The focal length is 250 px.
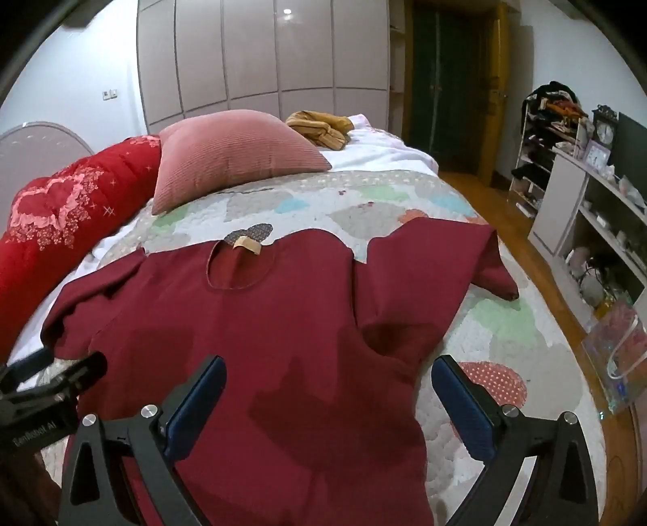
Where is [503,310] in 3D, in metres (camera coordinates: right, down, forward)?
(0.208, 0.027, 0.236)

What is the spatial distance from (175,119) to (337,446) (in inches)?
95.71

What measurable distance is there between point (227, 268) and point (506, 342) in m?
0.336

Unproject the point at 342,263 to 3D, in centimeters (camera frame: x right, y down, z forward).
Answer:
(1.9, -2.5, 26.4)

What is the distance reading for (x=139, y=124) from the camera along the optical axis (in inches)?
54.08

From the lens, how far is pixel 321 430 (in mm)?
162

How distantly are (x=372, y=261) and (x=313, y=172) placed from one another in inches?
14.72

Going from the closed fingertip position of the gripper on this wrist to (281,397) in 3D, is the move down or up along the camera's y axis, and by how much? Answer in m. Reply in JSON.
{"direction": "down", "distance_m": 0.048}

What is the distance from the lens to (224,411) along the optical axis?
169mm

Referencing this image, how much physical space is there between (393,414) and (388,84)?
215.3 cm

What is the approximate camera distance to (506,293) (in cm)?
24.1

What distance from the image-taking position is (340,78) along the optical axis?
140.9 cm

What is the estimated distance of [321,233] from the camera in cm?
30.0

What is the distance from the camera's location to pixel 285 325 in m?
0.219

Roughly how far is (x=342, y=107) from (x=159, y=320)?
201.5cm

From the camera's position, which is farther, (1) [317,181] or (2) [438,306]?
(1) [317,181]

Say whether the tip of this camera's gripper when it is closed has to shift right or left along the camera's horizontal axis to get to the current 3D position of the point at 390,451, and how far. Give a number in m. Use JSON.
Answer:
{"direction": "right", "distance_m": 0.046}

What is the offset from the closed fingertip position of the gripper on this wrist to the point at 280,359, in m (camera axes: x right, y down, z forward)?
(-0.038, 0.023, 0.068)

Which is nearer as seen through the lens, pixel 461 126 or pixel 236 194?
pixel 236 194

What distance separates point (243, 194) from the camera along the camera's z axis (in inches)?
17.75

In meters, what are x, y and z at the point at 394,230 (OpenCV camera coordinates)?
(0.101, -0.082, 0.347)

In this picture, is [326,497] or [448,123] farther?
[448,123]

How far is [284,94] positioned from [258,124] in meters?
1.512

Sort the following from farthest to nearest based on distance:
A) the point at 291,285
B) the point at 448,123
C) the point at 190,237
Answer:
the point at 448,123
the point at 190,237
the point at 291,285

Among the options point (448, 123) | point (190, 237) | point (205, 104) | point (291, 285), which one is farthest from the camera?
point (448, 123)

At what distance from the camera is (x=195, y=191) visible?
0.439 metres

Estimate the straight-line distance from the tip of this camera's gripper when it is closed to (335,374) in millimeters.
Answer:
60
